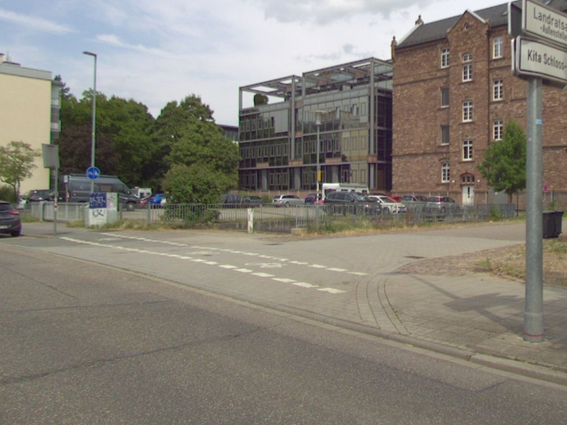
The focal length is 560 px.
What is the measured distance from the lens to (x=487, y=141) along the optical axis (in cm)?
5119

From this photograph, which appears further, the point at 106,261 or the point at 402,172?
the point at 402,172

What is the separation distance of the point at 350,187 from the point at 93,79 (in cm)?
2972

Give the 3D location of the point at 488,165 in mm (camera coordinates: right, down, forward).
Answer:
(16402, -3598, 42923)

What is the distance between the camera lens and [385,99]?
6350 cm

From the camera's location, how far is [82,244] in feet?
66.2

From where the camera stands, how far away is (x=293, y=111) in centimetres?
7366

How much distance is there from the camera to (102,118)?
7478cm

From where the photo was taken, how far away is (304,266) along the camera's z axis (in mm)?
11982

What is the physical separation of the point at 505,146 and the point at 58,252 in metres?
34.5

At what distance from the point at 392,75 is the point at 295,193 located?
2038cm

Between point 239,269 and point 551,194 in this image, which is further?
point 551,194

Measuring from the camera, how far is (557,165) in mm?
46071

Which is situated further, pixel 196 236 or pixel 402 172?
pixel 402 172

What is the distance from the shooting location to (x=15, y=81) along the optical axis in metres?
67.2

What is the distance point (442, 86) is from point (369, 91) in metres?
10.1

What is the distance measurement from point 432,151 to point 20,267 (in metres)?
48.9

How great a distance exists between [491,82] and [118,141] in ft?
152

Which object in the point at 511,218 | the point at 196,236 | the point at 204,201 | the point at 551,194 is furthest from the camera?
the point at 551,194

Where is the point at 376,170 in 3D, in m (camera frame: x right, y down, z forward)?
(10.68, -4.65, 63.18)

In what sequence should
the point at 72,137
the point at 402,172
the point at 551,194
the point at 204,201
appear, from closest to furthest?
the point at 204,201 < the point at 551,194 < the point at 402,172 < the point at 72,137

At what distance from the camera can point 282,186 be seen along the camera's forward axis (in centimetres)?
7478

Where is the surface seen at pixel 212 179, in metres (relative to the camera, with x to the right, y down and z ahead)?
(-3.29, -1.55, 27.40)
